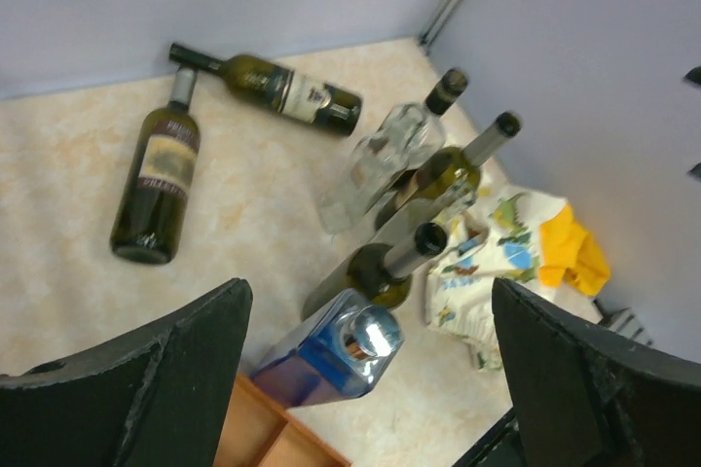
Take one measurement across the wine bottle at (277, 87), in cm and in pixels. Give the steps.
Real size ≈ 29.2 cm
Edge pixels: (171, 49), (358, 117)
Apparent size = √((358 - 171)² + (117 - 49)²) = 199 px
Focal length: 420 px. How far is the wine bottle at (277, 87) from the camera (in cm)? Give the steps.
Depth = focal length · real size / apparent size = 420 · 29.2 / 199 = 61.6 cm
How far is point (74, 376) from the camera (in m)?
0.066
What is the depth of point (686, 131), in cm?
65.8
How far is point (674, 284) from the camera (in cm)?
75.5
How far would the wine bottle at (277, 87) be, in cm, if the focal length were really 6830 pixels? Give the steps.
Depth = focal length · real size / apparent size = 6830 · 29.2 / 199 = 1002.2 cm
